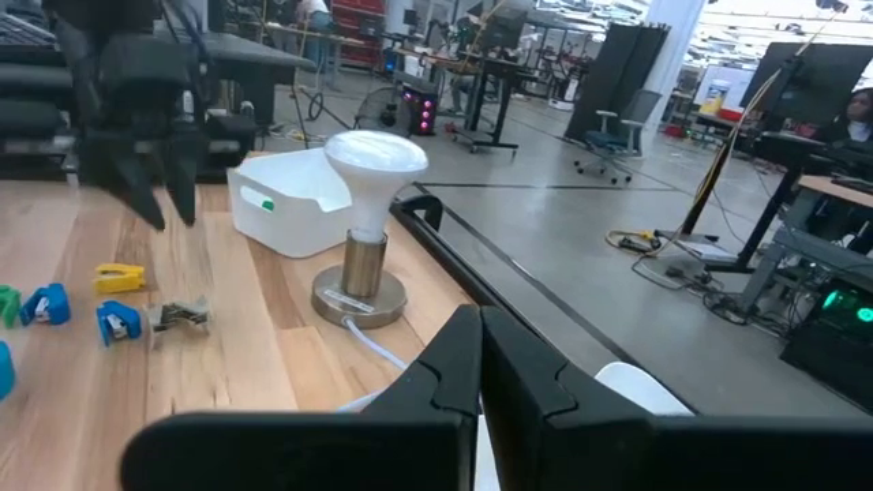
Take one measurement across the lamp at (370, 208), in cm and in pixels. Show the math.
Physical size: about 18.5 cm
Edges: (361, 327), (377, 132)
Apparent size = sqrt((377 - 361)^2 + (327 - 132)^2) = 196 px
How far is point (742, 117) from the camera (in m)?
2.646
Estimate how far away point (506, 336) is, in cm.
8.4
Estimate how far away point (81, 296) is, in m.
0.395
